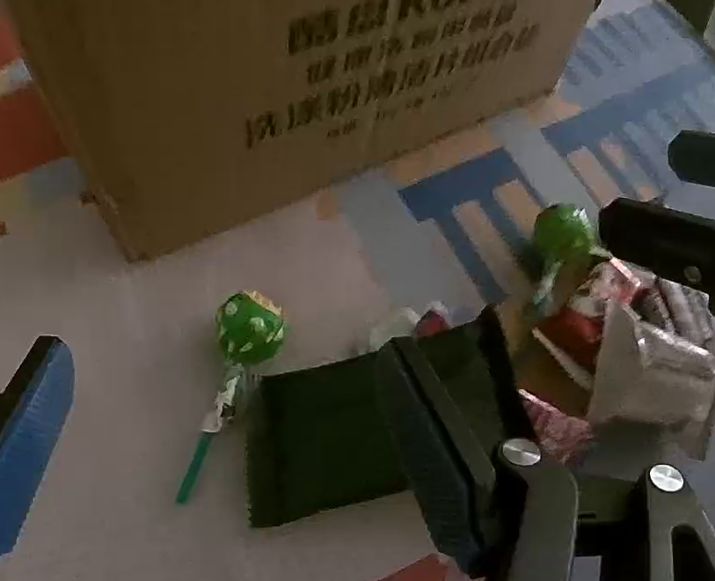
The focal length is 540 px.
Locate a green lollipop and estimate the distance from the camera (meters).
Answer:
[249,330], 0.174 meters

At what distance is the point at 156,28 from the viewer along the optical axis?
10.9 cm

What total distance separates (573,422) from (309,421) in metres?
0.094

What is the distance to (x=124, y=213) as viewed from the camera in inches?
6.45

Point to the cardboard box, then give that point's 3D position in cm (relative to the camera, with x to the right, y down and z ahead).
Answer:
(302, 4), at (-1.2, -7.4, 12.7)

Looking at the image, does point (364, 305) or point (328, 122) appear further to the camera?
point (364, 305)

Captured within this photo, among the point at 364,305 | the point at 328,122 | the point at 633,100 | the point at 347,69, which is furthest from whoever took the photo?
the point at 633,100

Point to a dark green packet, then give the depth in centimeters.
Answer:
[324,436], 16.5 centimeters

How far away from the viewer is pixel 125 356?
0.186m

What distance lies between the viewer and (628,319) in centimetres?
18.7

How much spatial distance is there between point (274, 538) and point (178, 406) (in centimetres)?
5.8

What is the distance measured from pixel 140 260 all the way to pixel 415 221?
0.112 m

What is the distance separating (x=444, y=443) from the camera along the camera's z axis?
9.0 cm

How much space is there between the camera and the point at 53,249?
0.198m

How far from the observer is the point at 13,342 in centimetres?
18.0

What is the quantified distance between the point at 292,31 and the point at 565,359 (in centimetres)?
14.7

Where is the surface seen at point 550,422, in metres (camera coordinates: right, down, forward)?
(0.069, 0.047, 0.177)

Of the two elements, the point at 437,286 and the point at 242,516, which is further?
the point at 437,286

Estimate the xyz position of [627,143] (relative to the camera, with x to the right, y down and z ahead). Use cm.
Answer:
(14.9, -7.0, 25.7)

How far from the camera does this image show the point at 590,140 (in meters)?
0.255
